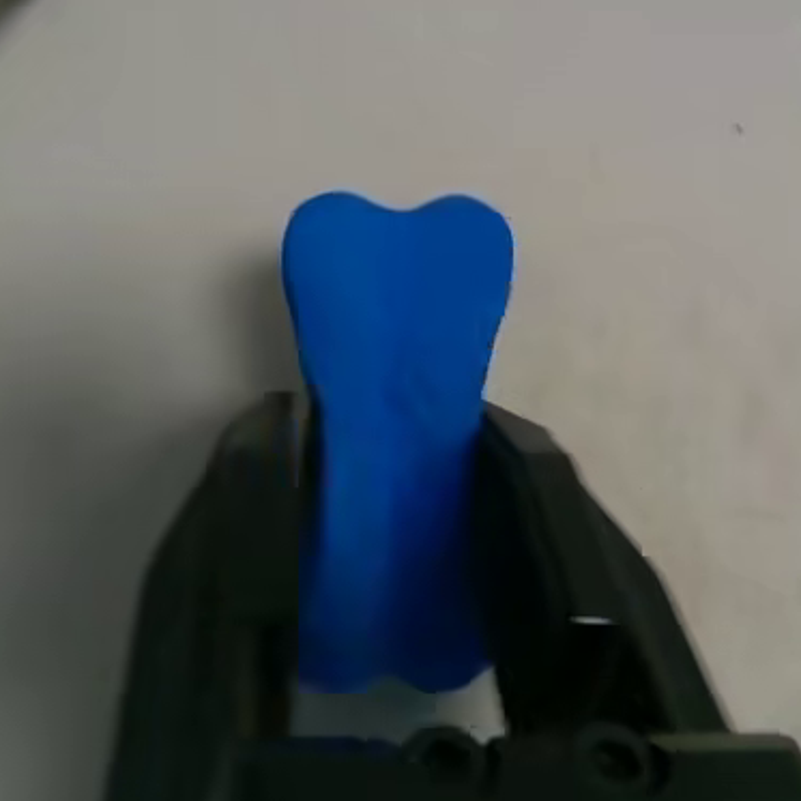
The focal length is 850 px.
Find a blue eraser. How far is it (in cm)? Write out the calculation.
Position in the image: (391, 428)
Edges: (382, 677), (399, 209)
Apparent span = sqrt((399 - 382)^2 + (677 - 209)^2) = 468 px
Real span: about 6.4 cm
Distance from the camera = focal length * real span / apparent span = 850 * 6.4 / 468 = 11.6 cm
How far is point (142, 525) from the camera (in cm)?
15.8
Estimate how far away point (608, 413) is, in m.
0.145
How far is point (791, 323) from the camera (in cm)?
14.3
